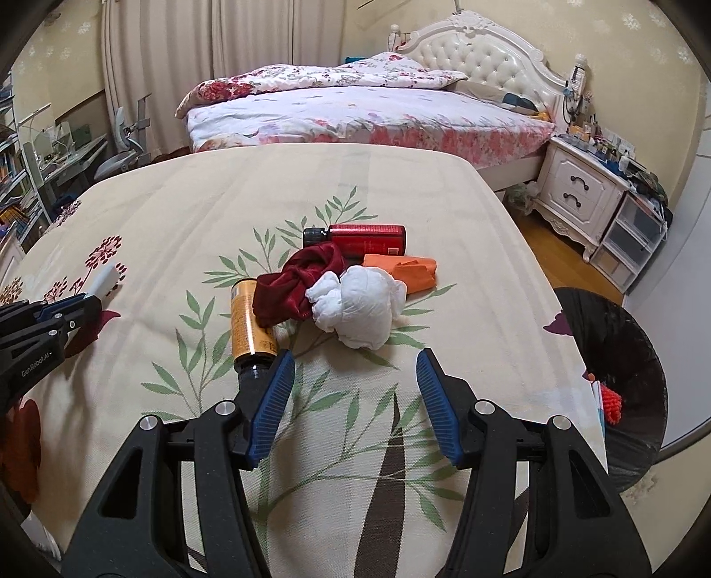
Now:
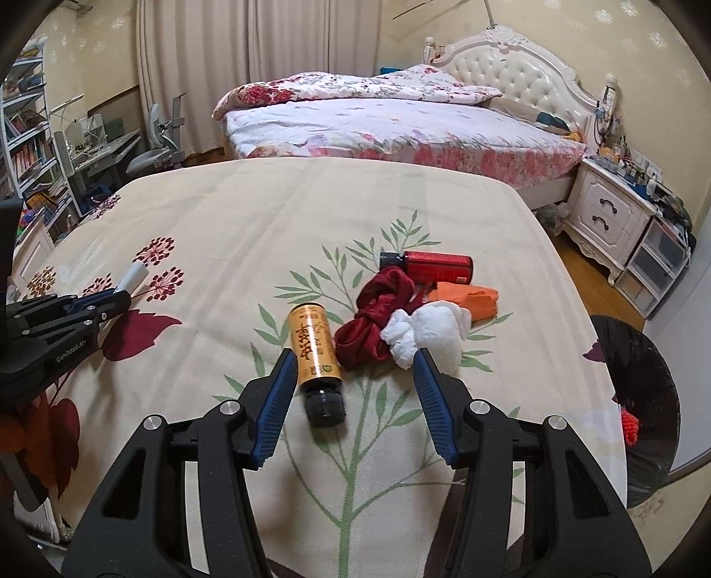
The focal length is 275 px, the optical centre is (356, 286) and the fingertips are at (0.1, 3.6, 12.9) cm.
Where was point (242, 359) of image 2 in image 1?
[170, 347]
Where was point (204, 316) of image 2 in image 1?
[139, 308]
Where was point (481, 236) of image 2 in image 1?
[425, 208]
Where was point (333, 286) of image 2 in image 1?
[259, 267]
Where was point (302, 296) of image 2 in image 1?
[228, 279]
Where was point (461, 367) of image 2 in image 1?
[391, 345]
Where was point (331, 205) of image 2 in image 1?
[269, 189]
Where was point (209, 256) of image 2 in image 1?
[149, 250]
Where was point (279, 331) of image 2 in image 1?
[201, 316]
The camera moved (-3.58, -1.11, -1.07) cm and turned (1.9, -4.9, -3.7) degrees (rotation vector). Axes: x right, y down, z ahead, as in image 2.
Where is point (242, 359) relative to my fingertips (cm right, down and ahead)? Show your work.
In image 1: (170, 347)
Lens distortion: too large to triangulate
Depth ≈ 15.9 cm
Right of the camera ≈ -7.2 cm
Down from the camera ≈ 4.6 cm
Offset = (right, down, depth) − fingertips = (-7.2, 4.6, 15.9) − (0.1, 3.6, 12.9) = (-7.3, 1.0, 3.0) cm
Would the fingertips close on that exact spot? no
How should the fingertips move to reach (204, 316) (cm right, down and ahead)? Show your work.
In image 1: (139, 308)
Lens distortion: too large to triangulate
Depth ≈ 18.2 cm
Right of the camera ≈ -11.3 cm
Down from the camera ≈ 2.2 cm
Offset = (right, down, depth) − fingertips = (-11.3, 2.2, 18.2) − (0.1, 3.6, 12.9) = (-11.4, -1.4, 5.3) cm
Would the fingertips close on that exact spot? no
